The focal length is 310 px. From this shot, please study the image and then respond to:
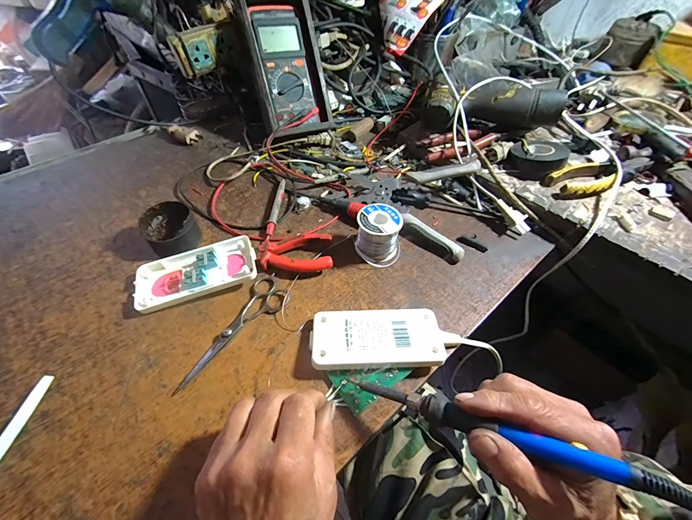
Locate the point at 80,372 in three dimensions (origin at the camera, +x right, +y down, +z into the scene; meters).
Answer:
(-0.245, 0.104, 0.285)

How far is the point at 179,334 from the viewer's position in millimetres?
312

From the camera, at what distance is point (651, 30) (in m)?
0.655

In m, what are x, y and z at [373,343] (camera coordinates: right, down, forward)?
(0.026, 0.079, 0.292)

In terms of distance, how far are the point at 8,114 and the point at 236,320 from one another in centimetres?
202.6

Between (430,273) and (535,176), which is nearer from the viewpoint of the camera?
(430,273)

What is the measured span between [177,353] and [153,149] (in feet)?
1.247

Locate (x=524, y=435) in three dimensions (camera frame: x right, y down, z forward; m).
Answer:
(0.116, 0.114, 0.201)

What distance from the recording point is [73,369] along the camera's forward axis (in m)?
0.287

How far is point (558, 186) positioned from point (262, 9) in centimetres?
50.2

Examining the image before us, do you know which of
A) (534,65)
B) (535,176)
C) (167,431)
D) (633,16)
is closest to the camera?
(167,431)

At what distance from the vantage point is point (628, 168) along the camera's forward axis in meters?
0.429

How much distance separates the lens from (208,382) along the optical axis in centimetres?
28.4

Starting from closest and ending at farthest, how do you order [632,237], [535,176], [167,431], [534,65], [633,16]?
1. [167,431]
2. [632,237]
3. [535,176]
4. [534,65]
5. [633,16]

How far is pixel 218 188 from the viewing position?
450mm

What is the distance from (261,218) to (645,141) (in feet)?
1.879

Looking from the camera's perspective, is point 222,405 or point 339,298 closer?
point 222,405

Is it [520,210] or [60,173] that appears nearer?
[520,210]

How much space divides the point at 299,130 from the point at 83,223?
0.327m

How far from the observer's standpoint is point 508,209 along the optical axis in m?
0.405

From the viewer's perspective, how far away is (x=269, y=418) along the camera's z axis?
21.2cm

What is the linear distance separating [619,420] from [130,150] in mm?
1249

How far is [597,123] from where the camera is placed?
0.507 m
